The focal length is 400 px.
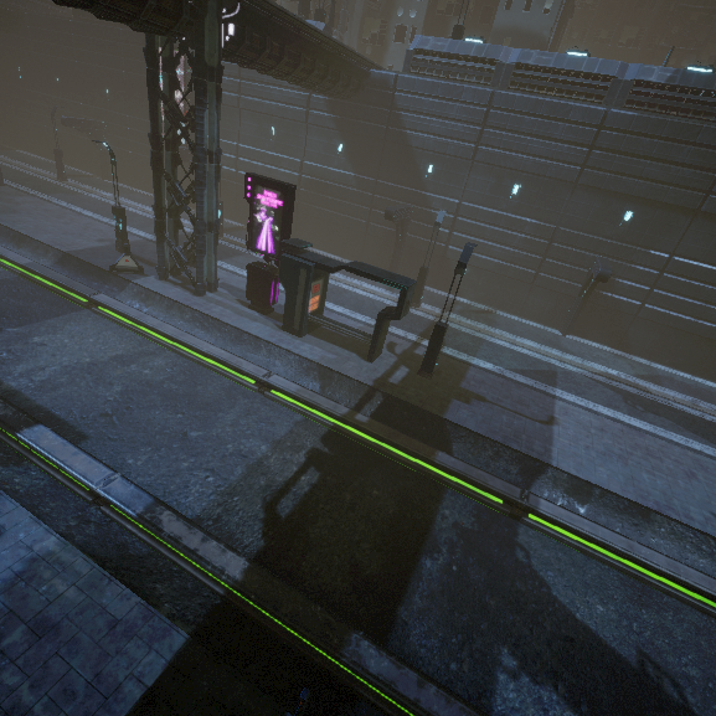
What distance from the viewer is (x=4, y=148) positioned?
41.5 m

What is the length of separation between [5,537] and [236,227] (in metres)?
28.1

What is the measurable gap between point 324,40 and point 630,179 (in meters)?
17.6

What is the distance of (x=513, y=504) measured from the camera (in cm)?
1277

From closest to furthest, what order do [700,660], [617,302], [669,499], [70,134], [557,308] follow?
[700,660] < [669,499] < [617,302] < [557,308] < [70,134]

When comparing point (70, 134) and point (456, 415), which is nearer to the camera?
point (456, 415)

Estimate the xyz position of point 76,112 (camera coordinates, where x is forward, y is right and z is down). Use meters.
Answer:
(37.12, -26.36, -22.98)

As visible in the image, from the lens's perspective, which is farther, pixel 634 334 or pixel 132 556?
pixel 634 334

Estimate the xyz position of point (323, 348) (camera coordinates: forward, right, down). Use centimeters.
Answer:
(1762, -153, -43)

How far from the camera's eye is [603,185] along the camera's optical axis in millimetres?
21901

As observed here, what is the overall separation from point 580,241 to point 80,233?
29874 millimetres

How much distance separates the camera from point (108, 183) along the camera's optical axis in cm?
3701

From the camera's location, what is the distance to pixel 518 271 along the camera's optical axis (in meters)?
25.4

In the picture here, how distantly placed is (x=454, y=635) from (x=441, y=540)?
8.24 ft

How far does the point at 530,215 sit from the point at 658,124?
6.87 m

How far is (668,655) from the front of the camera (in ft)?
32.1

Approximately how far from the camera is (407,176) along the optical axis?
86.6ft

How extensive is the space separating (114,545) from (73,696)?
338 centimetres

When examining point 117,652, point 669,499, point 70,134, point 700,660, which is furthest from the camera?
point 70,134

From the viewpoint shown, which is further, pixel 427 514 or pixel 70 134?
pixel 70 134

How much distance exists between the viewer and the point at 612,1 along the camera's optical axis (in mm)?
47801

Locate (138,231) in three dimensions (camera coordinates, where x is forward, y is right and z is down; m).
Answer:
(26.56, -14.71, -8.47)

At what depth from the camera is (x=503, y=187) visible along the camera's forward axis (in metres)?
24.2
